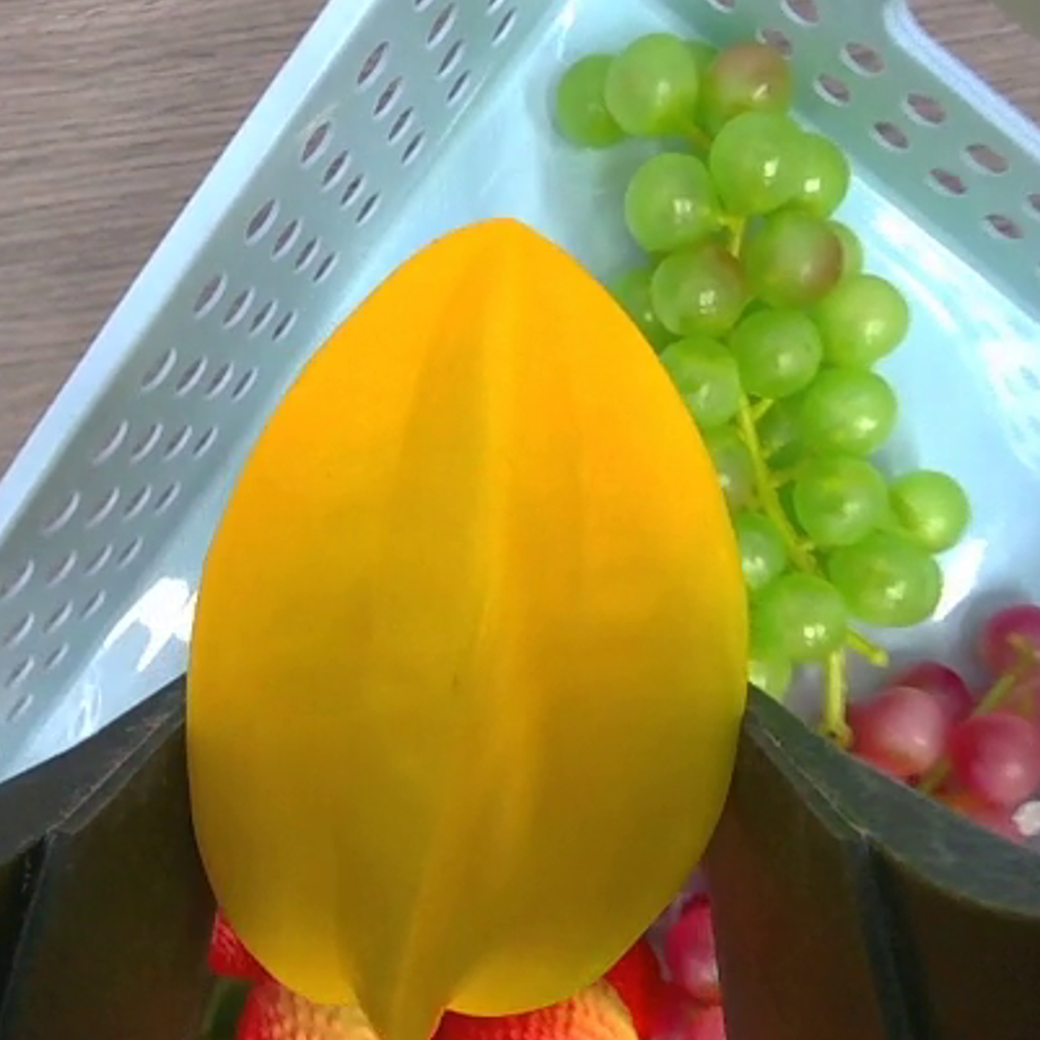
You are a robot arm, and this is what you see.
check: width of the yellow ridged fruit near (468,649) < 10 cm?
yes

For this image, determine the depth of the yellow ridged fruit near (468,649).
Estimated at 96 mm.

